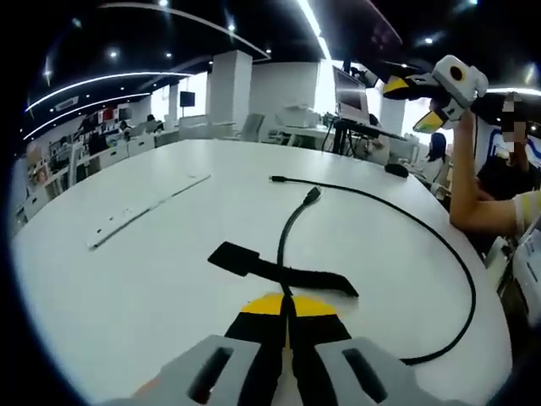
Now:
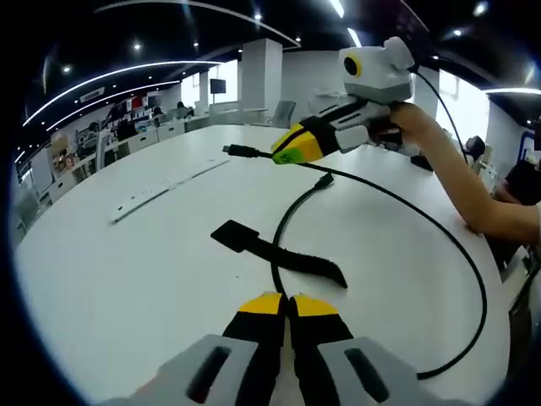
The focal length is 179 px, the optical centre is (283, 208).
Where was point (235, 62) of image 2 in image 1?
[205, 74]
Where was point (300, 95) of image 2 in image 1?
[268, 107]
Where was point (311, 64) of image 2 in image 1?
[280, 76]
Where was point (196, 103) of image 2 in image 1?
[165, 117]
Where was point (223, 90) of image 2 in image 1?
[192, 103]
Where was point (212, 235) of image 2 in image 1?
[209, 259]
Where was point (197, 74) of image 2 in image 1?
[167, 87]
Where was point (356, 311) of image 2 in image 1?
[371, 316]
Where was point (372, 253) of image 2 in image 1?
[371, 261]
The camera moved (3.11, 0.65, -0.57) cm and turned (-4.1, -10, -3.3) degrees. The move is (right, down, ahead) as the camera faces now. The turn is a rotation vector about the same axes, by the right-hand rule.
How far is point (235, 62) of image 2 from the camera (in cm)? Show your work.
Match in image 1: (205, 74)
Lens distortion: too large to triangulate
Depth ≈ 392.8 cm
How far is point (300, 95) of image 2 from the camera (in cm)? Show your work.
Match in image 1: (268, 107)
Lens distortion: too large to triangulate
Depth ≈ 406.4 cm
